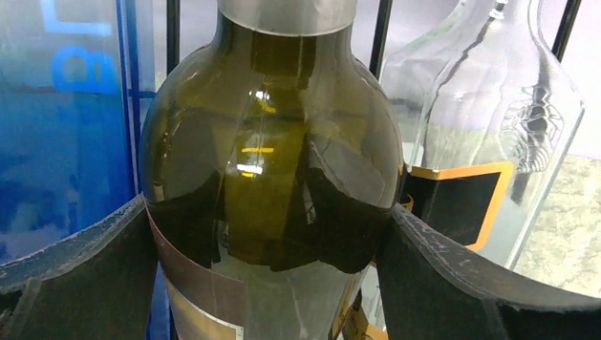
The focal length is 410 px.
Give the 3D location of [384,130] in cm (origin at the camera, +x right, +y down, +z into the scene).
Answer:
(2.0, -1.0, 9.9)

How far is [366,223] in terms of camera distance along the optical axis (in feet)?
0.33

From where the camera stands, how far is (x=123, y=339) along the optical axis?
4.04 inches

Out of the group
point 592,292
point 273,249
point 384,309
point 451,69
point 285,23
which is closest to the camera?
point 285,23

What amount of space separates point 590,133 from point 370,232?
324 mm

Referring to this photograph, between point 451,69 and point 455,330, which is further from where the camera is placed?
point 451,69

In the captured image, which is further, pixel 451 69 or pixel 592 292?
pixel 592 292

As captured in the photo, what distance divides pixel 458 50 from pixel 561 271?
254 millimetres

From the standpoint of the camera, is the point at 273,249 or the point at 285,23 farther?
the point at 273,249

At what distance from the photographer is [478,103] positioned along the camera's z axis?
0.15 meters

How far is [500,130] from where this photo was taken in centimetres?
15.2

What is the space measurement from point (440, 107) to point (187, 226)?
0.10 meters

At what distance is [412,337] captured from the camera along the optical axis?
10.3 cm

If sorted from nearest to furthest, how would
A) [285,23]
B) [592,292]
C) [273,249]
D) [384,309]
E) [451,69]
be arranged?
1. [285,23]
2. [273,249]
3. [384,309]
4. [451,69]
5. [592,292]

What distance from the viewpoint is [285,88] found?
8.2cm

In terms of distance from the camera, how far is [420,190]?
157 millimetres

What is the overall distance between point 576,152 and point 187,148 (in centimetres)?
38.5

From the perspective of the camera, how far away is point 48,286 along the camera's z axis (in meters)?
0.07

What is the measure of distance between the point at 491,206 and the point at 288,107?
4.42 inches

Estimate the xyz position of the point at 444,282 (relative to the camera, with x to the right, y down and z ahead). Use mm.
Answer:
(28, 22, 82)

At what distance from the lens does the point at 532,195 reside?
0.17m

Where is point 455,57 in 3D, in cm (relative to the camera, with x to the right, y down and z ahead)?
(5.8, -4.2, 15.4)
